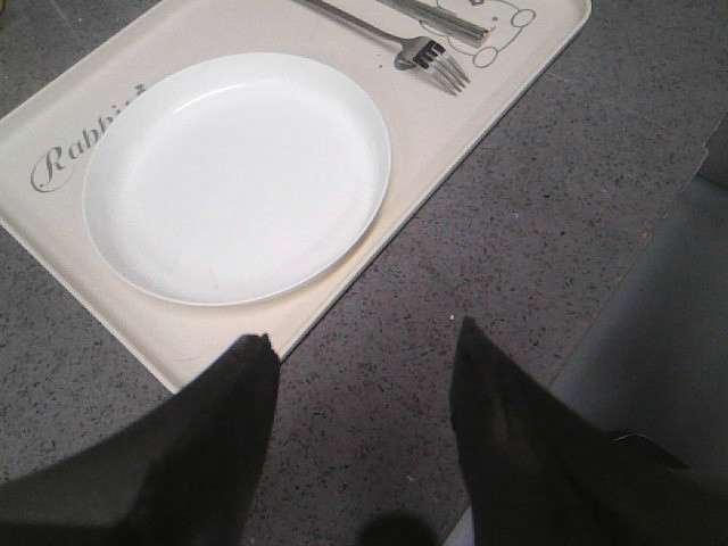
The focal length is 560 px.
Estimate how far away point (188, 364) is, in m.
0.294
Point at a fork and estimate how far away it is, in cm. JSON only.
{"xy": [421, 51], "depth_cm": 38.0}
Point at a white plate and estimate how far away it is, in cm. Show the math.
Location: (241, 175)
Edge pixels: (88, 229), (386, 129)
Size in the image = √((386 - 88)² + (229 - 129)²) = 314 px
Actual size ≈ 18.3 cm
Distance = focal length · actual size / size in the image = 560 · 18.3 / 314 = 32.6 cm
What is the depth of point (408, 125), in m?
0.362
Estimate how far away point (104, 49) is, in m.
0.413
